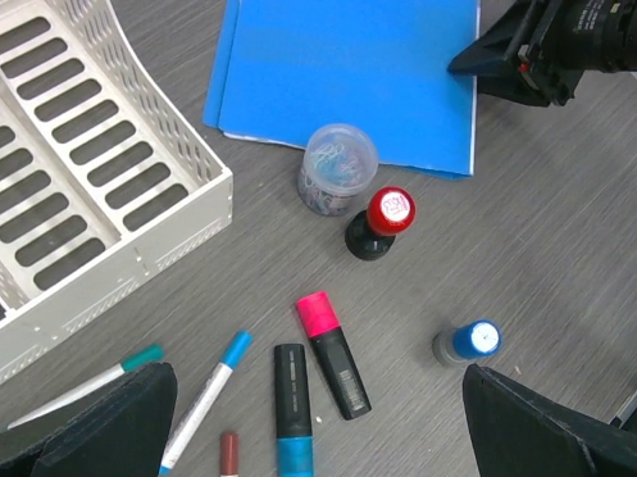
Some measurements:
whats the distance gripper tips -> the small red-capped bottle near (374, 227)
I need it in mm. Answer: roughly 252 mm
